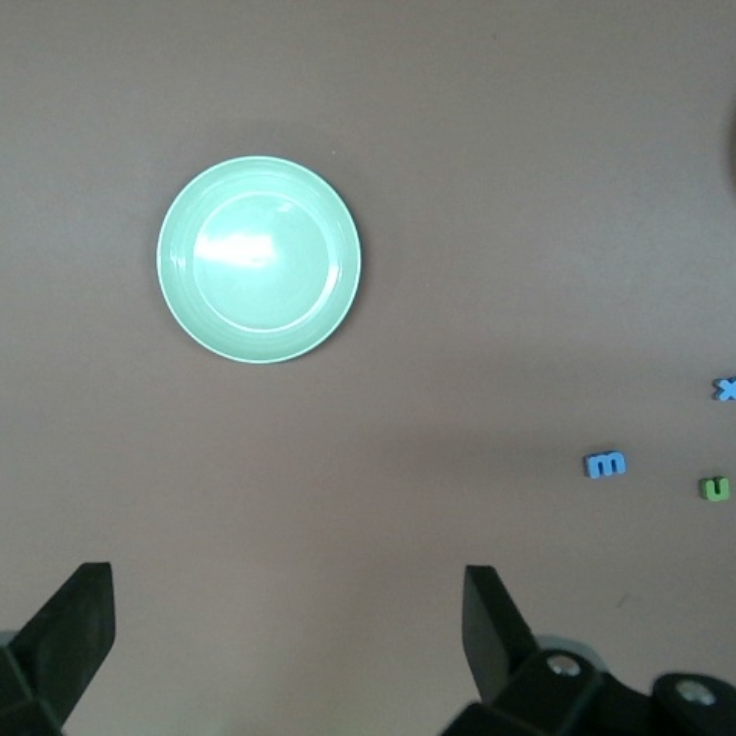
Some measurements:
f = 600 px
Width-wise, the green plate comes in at 20 centimeters.
